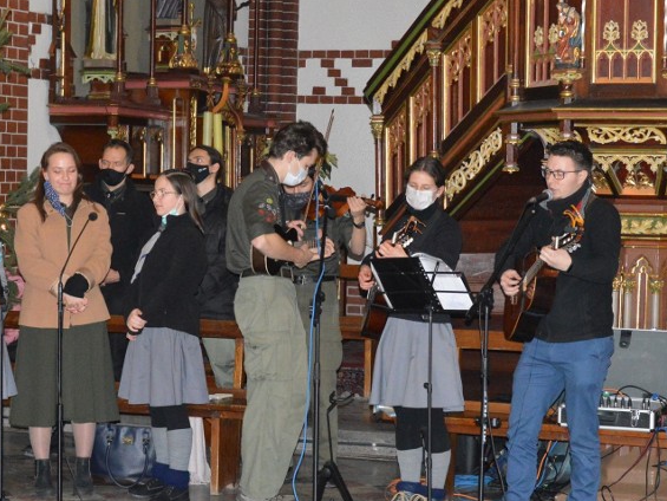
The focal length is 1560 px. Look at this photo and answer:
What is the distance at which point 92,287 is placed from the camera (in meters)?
8.81

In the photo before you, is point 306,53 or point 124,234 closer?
point 124,234

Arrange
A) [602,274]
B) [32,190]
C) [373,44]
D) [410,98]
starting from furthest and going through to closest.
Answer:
[373,44] → [410,98] → [32,190] → [602,274]

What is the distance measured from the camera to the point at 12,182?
11736mm

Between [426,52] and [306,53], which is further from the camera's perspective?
[306,53]

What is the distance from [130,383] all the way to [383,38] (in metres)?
8.10

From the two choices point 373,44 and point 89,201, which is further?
point 373,44

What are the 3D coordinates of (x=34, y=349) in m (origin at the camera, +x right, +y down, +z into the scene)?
(-1.68, 0.56, 8.77)

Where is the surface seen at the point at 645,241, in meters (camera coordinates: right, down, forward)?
(2.07, -0.06, 10.41)

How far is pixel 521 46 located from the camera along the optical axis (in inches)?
404

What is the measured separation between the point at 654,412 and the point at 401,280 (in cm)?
189

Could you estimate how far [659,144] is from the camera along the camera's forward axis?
9994 mm

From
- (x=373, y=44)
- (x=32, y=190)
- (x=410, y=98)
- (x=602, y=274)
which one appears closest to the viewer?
(x=602, y=274)

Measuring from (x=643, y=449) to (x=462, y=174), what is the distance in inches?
113

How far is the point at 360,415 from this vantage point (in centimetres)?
1141

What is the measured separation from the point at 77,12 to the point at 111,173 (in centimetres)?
291

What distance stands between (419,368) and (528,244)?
88 centimetres

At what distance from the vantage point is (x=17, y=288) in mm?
10399

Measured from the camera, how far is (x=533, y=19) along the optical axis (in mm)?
10196

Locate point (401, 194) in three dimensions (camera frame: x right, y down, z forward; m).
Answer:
(0.52, -0.43, 11.96)

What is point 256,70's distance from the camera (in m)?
15.5

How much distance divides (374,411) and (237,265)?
307 centimetres

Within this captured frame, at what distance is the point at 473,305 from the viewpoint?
294 inches
